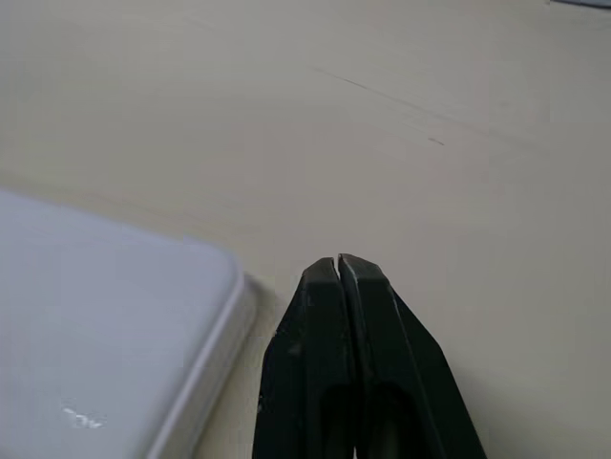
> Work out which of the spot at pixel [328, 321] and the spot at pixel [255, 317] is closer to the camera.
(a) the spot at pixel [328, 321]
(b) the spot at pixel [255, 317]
(a)
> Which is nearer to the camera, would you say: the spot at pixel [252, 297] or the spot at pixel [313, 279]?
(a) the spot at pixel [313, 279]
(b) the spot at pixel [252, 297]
(a)
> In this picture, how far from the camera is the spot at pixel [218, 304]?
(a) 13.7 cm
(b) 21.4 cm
(a)
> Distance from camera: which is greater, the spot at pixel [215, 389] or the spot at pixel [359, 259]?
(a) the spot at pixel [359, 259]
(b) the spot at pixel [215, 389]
(b)
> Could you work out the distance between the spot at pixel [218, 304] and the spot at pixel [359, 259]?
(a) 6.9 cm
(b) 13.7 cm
(a)
